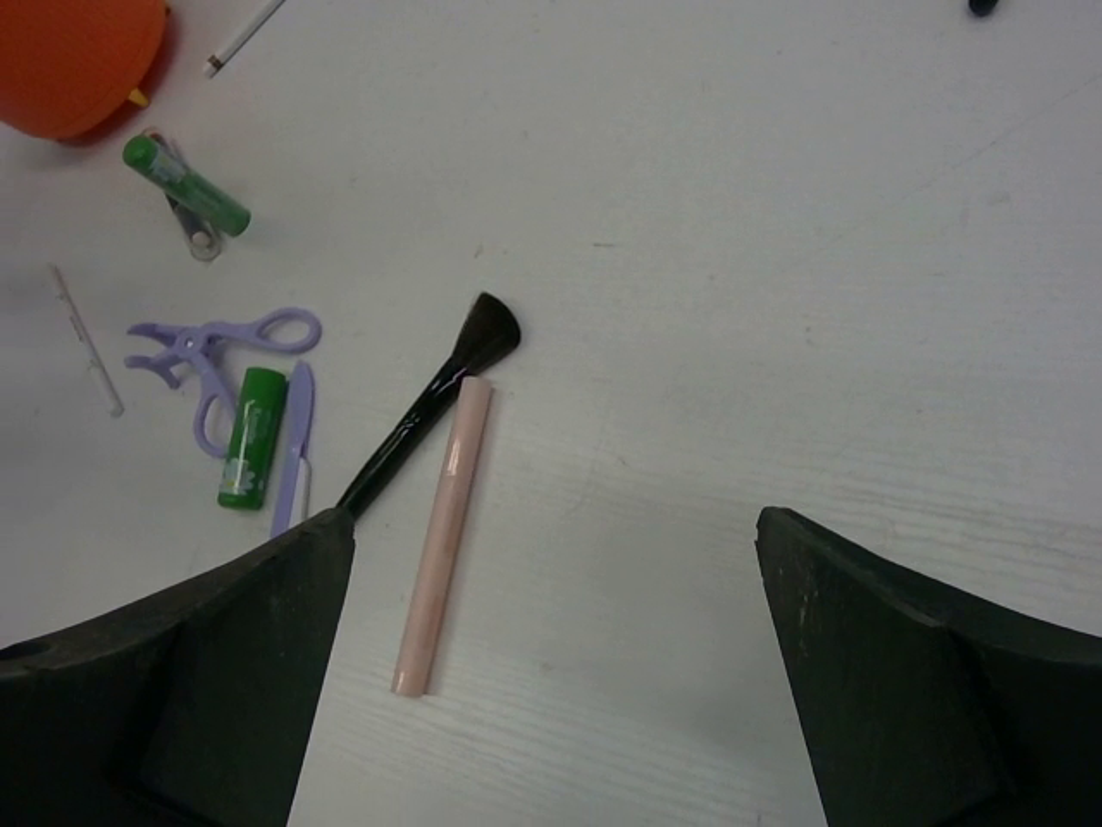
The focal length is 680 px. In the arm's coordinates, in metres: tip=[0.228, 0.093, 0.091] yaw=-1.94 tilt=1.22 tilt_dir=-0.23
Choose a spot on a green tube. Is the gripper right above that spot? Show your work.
Green tube: pixel (143, 154)
Where the gripper would land: (664, 578)
Error right in the picture ≈ -0.232 m
Error up in the picture ≈ 0.211 m
Picture right, in the arm's axes = (cos(yaw), sin(yaw)) = (cos(-1.94), sin(-1.94)) = (-0.361, -0.933)
Picture up, in the arm's axes = (-sin(yaw), cos(yaw)) = (0.933, -0.361)
Move = error right × picture right + error up × picture up = -0.232 × (-0.361, -0.933) + 0.211 × (0.933, -0.361) = (0.281, 0.140) m
Goal = tip + move = (0.228, 0.093) + (0.281, 0.140) = (0.509, 0.233) m
Distance to move = √(0.281² + 0.140²) = 0.314 m
Lined up (within 0.02 m)? 0.314 ≥ 0.02, so no
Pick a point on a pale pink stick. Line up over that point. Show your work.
Pale pink stick: pixel (453, 490)
Where the gripper would land: (664, 578)
Error right in the picture ≈ -0.083 m
Error up in the picture ≈ 0.039 m
Picture right, in the arm's axes = (cos(yaw), sin(yaw)) = (cos(-1.94), sin(-1.94)) = (-0.361, -0.933)
Picture up, in the arm's axes = (-sin(yaw), cos(yaw)) = (0.933, -0.361)
Move = error right × picture right + error up × picture up = -0.083 × (-0.361, -0.933) + 0.039 × (0.933, -0.361) = (0.066, 0.063) m
Goal = tip + move = (0.228, 0.093) + (0.066, 0.063) = (0.294, 0.156) m
Distance to move = √(0.066² + 0.063²) = 0.091 m
Lined up to begin with (within 0.02 m)? 0.091 ≥ 0.02, so no
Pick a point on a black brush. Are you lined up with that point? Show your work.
Black brush: pixel (488, 340)
Where the gripper would land: (664, 578)
Error right in the picture ≈ -0.068 m
Error up in the picture ≈ 0.103 m
Picture right, in the arm's axes = (cos(yaw), sin(yaw)) = (cos(-1.94), sin(-1.94)) = (-0.361, -0.933)
Picture up, in the arm's axes = (-sin(yaw), cos(yaw)) = (0.933, -0.361)
Move = error right × picture right + error up × picture up = -0.068 × (-0.361, -0.933) + 0.103 × (0.933, -0.361) = (0.121, 0.026) m
Goal = tip + move = (0.228, 0.093) + (0.121, 0.026) = (0.349, 0.119) m
Distance to move = √(0.121² + 0.026²) = 0.124 m
Lined up (within 0.02 m)? 0.124 ≥ 0.02, so no
